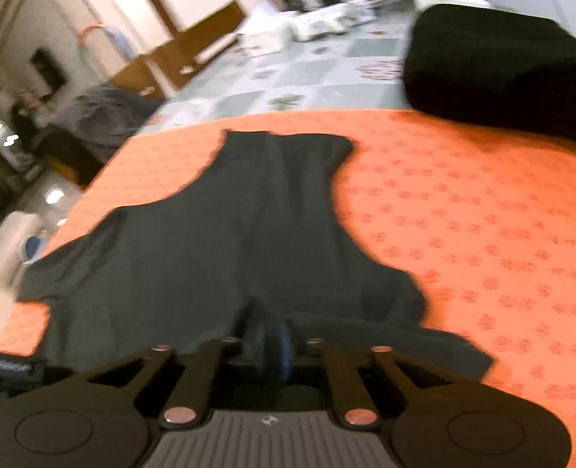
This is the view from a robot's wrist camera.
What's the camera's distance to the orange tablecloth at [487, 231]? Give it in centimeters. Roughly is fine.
around 20 centimeters

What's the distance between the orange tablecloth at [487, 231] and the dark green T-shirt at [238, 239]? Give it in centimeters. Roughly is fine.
around 21 centimeters

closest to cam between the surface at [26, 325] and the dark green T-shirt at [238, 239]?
the dark green T-shirt at [238, 239]

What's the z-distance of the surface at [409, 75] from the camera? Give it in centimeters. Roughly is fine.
around 26 centimeters

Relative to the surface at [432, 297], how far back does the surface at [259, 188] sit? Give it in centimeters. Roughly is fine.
around 11 centimeters

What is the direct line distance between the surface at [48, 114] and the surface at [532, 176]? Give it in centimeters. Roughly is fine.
around 506 centimeters

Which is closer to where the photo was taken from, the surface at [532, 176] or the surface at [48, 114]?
the surface at [532, 176]

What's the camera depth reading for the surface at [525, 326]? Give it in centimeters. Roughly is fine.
around 15 centimeters

